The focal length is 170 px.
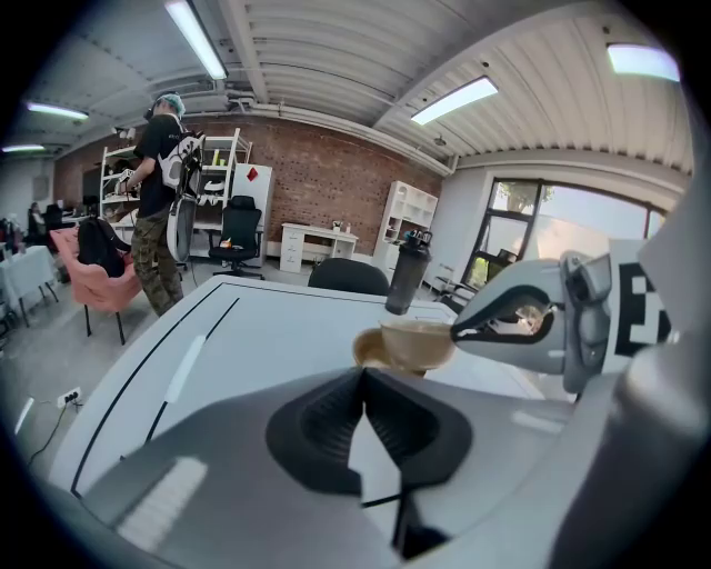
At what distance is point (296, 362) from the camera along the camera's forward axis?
24.4 cm

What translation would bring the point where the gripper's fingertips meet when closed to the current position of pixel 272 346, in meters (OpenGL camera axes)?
(-0.158, -0.056, -0.150)

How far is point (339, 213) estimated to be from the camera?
9.492 ft

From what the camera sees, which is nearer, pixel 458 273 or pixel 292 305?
pixel 292 305

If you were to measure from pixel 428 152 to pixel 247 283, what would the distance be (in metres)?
4.027

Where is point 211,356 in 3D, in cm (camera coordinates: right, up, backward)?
(-23.0, -11.4, -19.7)

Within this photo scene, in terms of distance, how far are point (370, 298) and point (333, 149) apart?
3.027 meters

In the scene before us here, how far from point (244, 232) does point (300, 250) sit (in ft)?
2.801

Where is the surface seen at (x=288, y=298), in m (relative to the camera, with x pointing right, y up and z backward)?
(-0.185, -0.040, -0.411)

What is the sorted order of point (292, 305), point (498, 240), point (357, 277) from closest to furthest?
1. point (292, 305)
2. point (357, 277)
3. point (498, 240)

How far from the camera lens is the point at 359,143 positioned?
8.073ft

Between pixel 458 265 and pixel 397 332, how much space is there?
314.1cm

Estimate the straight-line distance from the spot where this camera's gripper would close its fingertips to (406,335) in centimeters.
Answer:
7.9

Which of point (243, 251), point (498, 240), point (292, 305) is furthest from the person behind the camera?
point (498, 240)

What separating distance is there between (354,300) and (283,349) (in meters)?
0.259

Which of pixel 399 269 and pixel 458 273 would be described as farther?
pixel 458 273

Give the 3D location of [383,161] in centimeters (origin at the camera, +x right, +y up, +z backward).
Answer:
(44.0, 225.6, -270.3)

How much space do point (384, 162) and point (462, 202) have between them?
64.50 inches

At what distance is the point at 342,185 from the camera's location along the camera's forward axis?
2.697 metres

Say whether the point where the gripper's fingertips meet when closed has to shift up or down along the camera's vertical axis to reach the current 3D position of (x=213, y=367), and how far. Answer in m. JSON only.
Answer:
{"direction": "down", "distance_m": 0.071}

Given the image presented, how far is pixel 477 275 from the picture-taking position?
280.1 centimetres

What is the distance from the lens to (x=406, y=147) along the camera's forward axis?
7.613 feet

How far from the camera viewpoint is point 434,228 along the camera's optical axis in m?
3.284

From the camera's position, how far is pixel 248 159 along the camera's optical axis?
200.3 centimetres

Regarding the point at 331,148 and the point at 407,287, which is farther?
the point at 331,148

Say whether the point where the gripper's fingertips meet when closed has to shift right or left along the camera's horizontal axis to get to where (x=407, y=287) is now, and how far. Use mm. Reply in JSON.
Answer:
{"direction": "right", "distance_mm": 115}

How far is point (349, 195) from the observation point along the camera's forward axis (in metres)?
2.802
